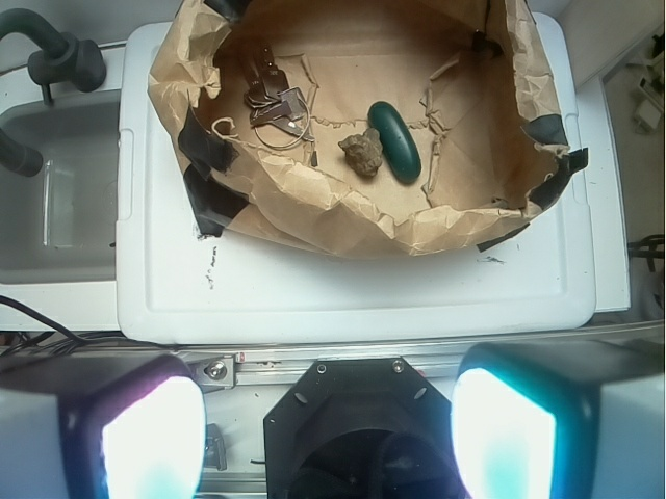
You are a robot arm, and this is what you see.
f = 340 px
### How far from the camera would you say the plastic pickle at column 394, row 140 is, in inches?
About 10.7 in.

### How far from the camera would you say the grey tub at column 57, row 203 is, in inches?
About 12.0 in.

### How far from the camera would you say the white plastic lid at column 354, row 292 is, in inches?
About 11.3 in.

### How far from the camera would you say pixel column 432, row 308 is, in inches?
About 11.2 in.

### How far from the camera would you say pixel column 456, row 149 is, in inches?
About 11.3 in.

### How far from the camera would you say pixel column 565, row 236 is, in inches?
About 11.4 in.

